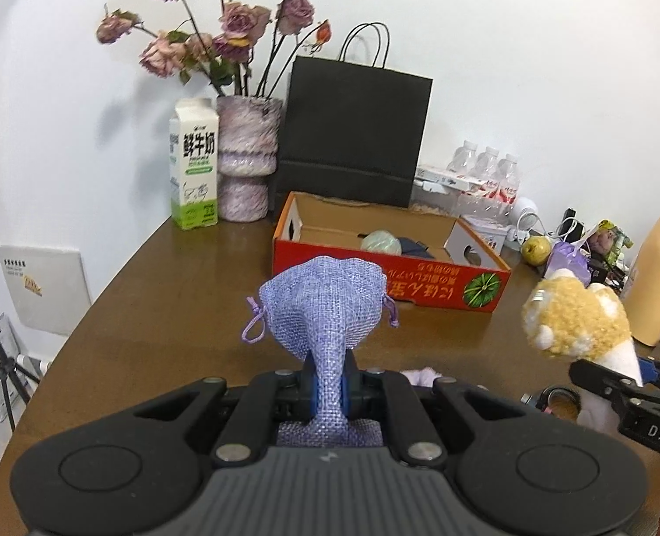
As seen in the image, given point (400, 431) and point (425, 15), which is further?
point (425, 15)

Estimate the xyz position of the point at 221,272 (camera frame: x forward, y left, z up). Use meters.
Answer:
(0.432, 0.149, -0.006)

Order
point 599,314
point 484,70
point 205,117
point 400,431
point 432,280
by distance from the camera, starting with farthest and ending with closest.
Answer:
1. point 484,70
2. point 205,117
3. point 432,280
4. point 599,314
5. point 400,431

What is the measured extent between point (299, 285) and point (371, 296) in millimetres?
36

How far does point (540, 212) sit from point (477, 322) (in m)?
0.566

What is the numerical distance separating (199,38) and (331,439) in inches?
23.66

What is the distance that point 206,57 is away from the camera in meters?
0.453

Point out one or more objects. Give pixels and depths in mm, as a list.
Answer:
- table [126, 300]: 342 mm

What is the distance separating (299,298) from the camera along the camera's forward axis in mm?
150

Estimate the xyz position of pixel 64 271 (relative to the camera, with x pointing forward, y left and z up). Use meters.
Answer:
(0.717, 0.772, -0.006)

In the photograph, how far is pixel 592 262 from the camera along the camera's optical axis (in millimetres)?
636

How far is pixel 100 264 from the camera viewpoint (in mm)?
733

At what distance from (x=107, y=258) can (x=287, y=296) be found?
0.811 m

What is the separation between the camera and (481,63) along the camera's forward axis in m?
0.577

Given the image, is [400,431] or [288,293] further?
[288,293]

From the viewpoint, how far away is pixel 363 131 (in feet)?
1.787

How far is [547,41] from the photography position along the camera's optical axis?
1.749ft

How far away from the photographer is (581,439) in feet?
0.162
